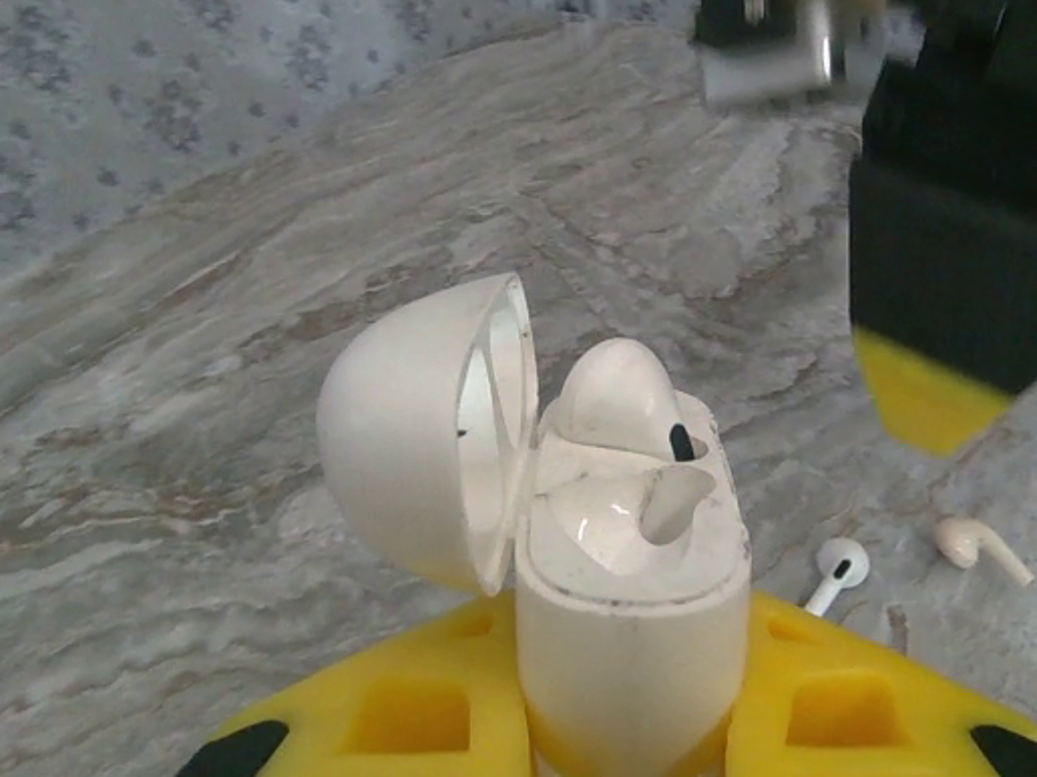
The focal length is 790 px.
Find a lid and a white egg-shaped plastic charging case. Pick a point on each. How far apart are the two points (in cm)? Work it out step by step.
Lid: pixel (429, 402), depth ≈ 6.3 cm
White egg-shaped plastic charging case: pixel (611, 502), depth ≈ 7.5 cm
Gap across the image ≈ 1.8 cm
Depth gap = 7.5 - 6.3 = 1.2 cm
Total distance = √(gap across the image² + depth gap²) = √(1.8² + 1.2²) = 2.2 cm
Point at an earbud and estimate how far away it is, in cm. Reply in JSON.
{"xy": [959, 537], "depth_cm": 25.4}
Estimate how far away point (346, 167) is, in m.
0.53
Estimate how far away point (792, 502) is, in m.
0.28
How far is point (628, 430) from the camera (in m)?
0.08
